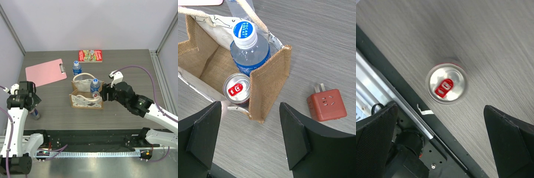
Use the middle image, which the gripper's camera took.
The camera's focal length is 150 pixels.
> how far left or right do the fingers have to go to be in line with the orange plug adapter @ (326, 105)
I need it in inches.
Right by 5.8 inches.
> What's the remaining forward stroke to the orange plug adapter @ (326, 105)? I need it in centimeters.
7.5 centimeters.
